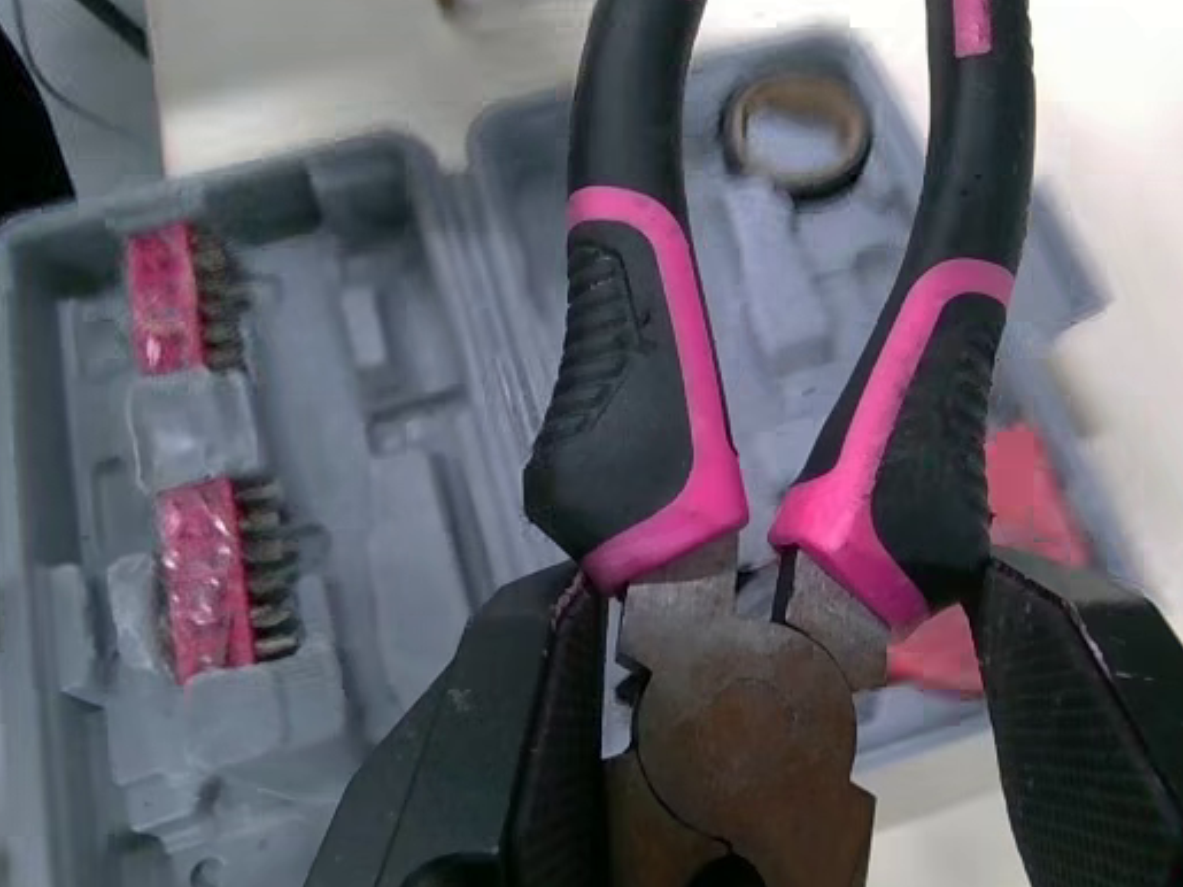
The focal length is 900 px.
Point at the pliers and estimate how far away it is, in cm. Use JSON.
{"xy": [740, 821], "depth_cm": 8.3}
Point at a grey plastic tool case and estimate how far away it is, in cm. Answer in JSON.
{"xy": [405, 320], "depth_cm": 23.6}
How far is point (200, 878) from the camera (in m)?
0.19
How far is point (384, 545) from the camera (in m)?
0.21
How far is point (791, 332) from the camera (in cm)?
23.4
